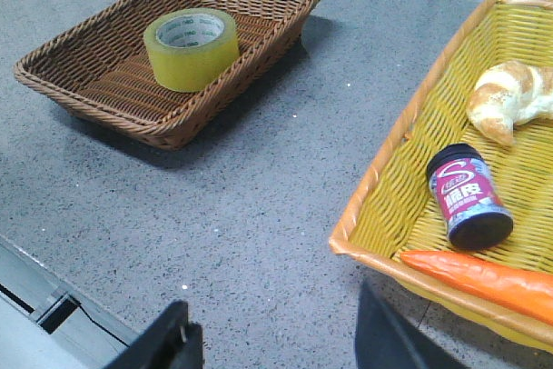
Question: Is the yellow basket located at 391,217 located on the left relative to the gripper in this image? Write 1 for yes and 0 for no.
Answer: 0

Question: sideways offset the small can vs gripper
Use centimeters.
Answer: right 15.2 centimetres

Question: Distance from the jaw tips to the small can along the approach axis? Use centimeters.
Answer: ~21.2 centimetres

Question: how far is the yellow basket located at 391,217 in front of gripper along the direction its pointing
Use centimeters.
Answer: ~23.9 centimetres

